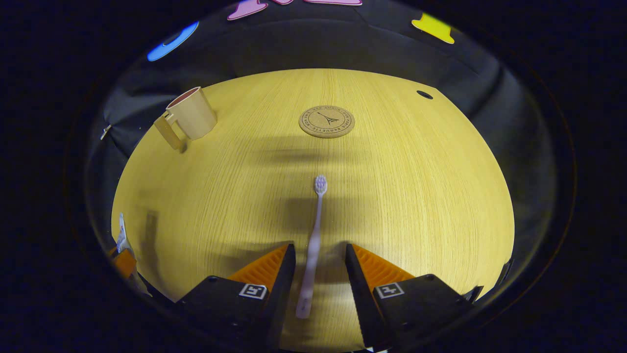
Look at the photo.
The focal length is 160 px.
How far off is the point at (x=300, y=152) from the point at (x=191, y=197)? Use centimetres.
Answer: 18.6
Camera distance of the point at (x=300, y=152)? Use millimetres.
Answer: 217
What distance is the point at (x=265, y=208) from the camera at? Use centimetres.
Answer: 17.7
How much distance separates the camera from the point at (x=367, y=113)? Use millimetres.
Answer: 260
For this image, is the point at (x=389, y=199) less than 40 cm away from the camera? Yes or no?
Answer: Yes
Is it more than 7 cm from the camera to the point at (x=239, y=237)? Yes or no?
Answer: Yes
